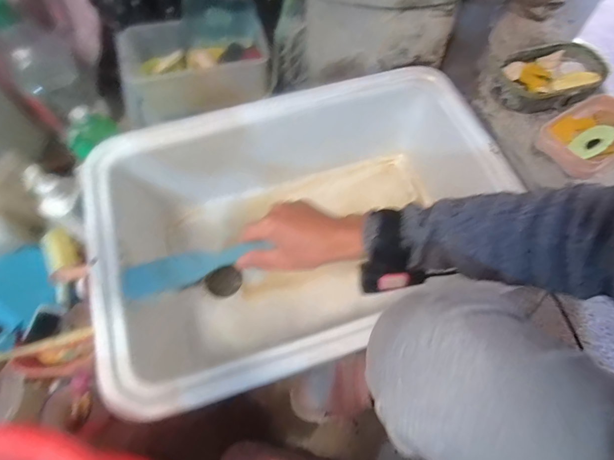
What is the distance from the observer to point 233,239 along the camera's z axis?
0.676 metres

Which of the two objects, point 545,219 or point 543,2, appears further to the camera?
point 543,2

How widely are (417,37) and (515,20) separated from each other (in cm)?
14.2

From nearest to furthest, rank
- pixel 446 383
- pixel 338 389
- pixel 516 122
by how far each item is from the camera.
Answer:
pixel 446 383 → pixel 516 122 → pixel 338 389

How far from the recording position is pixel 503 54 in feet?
1.816

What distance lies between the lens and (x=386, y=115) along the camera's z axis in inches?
26.83

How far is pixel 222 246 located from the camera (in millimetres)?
672

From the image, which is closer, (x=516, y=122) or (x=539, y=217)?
(x=539, y=217)

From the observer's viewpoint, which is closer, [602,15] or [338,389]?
[338,389]

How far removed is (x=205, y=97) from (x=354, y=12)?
0.294 meters

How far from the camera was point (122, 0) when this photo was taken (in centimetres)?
64.2

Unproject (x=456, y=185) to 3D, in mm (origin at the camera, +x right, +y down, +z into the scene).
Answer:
(250, -75, 612)

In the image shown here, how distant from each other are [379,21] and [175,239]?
0.514 meters

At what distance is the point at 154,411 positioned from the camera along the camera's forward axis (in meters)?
0.395

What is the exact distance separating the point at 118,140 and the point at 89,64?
1.180 feet

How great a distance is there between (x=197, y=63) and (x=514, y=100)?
0.528m

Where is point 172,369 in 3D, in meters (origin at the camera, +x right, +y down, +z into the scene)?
(-0.193, 0.201, 0.532)

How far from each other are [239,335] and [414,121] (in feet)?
1.629

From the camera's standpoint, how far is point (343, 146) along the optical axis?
0.731 meters

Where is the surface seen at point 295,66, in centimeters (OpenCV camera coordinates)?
(-2.2, -31.1, 70.1)

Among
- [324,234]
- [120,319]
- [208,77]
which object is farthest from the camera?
[208,77]

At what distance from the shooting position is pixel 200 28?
27.18 inches

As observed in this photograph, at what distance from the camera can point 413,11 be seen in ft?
1.834
